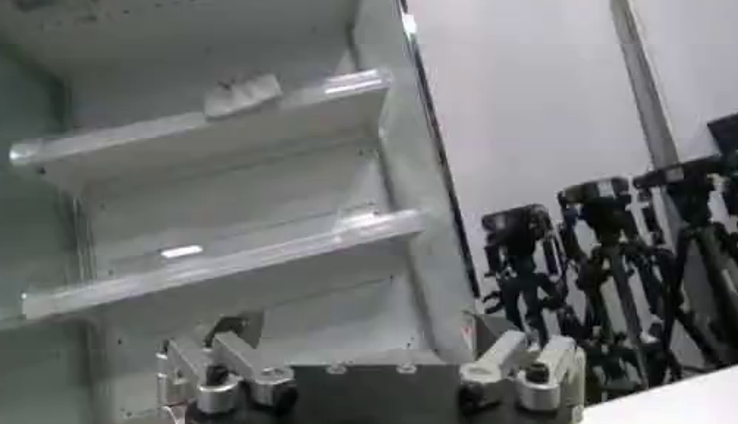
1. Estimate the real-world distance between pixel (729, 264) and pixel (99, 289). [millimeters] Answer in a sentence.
The estimated distance from pixel (99, 289) to pixel (729, 264) is 1531 mm.
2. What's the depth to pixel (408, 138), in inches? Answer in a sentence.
Pixel (408, 138) sits 45.9 in from the camera.
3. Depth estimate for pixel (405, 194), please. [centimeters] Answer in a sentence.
Pixel (405, 194) appears at a camera distance of 131.6 cm.
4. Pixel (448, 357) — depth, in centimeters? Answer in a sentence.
The distance between the lens and pixel (448, 357) is 121.8 cm.
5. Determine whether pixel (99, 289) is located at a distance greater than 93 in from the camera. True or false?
false
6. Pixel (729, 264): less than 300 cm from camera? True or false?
true
